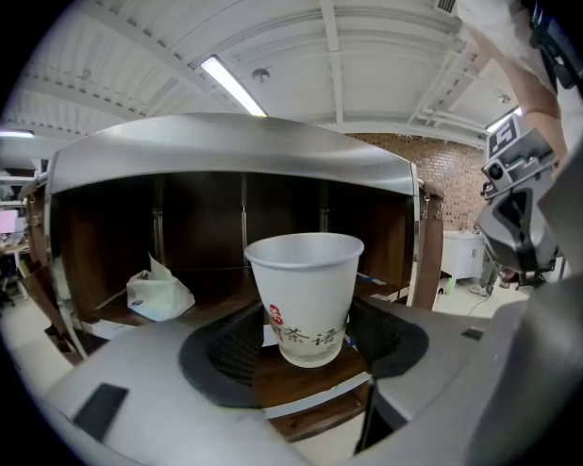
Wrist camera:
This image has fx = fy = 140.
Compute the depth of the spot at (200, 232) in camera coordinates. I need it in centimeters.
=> Approximately 48.6 centimeters.
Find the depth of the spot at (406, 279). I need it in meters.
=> 0.268 meters, roughly.
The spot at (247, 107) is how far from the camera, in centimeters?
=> Close to 141.9 centimeters.
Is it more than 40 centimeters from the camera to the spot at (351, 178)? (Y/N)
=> N
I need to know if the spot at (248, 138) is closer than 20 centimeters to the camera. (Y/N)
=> Y
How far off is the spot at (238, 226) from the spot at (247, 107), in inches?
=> Approximately 72.5 inches.
